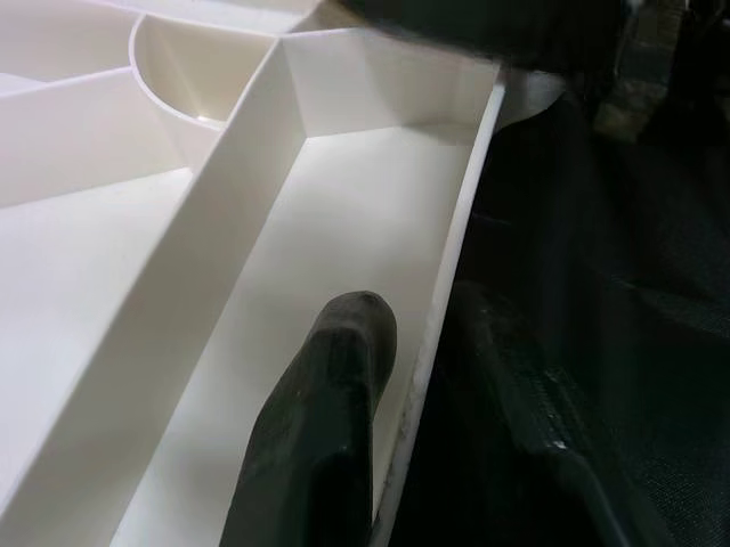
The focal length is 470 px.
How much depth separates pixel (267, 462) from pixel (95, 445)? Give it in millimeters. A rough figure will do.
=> 36 mm
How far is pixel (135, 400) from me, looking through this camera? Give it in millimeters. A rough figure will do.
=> 105 mm
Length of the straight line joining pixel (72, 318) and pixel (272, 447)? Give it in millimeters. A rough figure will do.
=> 106 mm
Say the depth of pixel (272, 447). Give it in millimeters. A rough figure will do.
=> 61 mm
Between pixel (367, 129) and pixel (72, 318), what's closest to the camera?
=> Pixel (72, 318)
